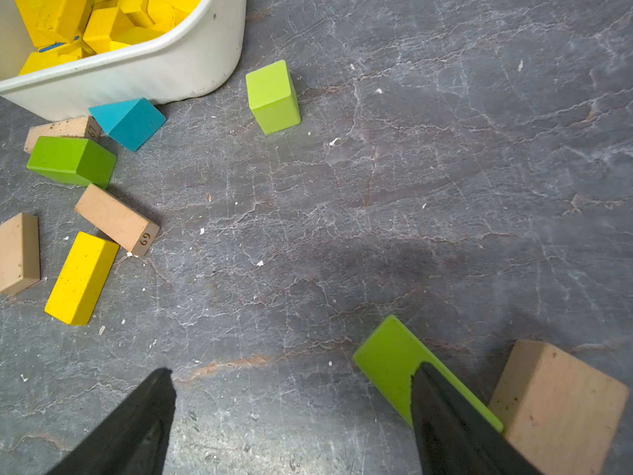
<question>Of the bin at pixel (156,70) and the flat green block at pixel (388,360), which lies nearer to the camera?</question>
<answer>flat green block</answer>
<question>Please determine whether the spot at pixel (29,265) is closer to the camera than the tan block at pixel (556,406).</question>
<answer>nope</answer>
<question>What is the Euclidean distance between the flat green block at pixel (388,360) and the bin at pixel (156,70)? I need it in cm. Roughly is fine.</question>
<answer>23</answer>
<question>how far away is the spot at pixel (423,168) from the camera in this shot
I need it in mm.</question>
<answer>194</answer>
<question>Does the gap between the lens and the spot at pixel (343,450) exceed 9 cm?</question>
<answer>yep</answer>
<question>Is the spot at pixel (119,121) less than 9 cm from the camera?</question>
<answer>nope</answer>
